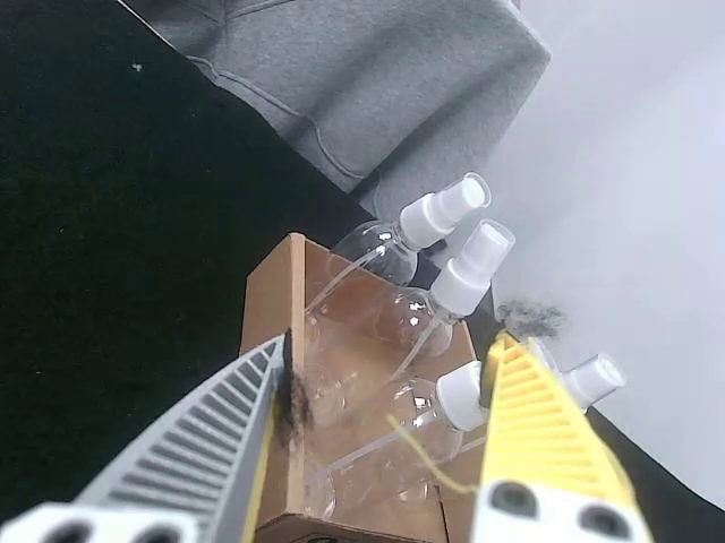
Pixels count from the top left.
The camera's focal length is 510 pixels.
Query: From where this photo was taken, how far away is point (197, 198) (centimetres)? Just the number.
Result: 35.9
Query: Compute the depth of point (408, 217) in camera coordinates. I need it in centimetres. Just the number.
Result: 26.7
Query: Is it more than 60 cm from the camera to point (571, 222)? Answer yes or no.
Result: yes
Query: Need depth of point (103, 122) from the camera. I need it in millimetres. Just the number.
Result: 343
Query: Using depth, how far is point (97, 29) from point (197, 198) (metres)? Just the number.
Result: 0.168
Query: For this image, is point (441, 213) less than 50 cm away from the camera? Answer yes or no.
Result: yes
